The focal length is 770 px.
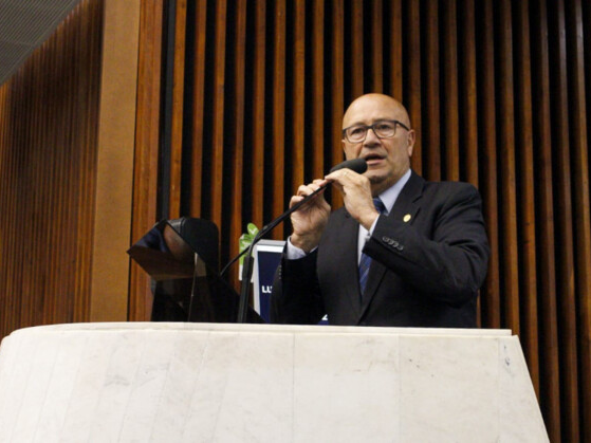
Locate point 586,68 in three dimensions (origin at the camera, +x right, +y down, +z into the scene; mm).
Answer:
(1487, -784, 3938)

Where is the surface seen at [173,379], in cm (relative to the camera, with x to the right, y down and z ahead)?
(-10, 13, 62)

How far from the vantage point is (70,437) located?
2.06 ft

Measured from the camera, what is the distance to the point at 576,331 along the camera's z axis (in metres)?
3.72

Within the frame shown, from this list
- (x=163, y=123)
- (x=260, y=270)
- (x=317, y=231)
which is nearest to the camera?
(x=317, y=231)

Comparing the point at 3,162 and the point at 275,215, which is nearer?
the point at 275,215

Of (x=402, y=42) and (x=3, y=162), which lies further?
(x=3, y=162)

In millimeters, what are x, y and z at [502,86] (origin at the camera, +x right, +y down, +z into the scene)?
(1010, -659, 3756)

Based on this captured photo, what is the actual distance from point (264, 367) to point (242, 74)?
9.32 ft

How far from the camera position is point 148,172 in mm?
3134

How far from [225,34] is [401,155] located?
166 cm

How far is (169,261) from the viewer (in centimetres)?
131

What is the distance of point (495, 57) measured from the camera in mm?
3842

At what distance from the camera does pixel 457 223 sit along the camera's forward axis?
70.2 inches

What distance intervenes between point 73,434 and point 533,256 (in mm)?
3308

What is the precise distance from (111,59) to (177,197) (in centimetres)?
65

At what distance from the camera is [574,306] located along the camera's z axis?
3.69 m

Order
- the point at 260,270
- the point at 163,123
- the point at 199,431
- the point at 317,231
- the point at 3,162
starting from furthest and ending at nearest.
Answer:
the point at 3,162, the point at 163,123, the point at 260,270, the point at 317,231, the point at 199,431

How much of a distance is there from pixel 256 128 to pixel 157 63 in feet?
1.62

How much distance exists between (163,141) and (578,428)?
2.36m

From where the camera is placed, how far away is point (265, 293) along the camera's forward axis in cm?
273

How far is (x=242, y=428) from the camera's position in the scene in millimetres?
611

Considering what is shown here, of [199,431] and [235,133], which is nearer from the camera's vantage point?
[199,431]
